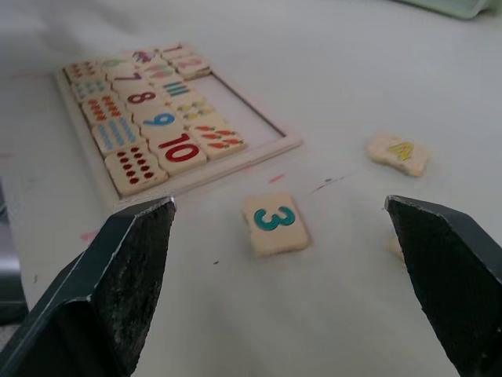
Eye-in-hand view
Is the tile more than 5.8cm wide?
nope
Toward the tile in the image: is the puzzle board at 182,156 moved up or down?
down
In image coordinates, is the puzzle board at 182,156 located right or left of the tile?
left
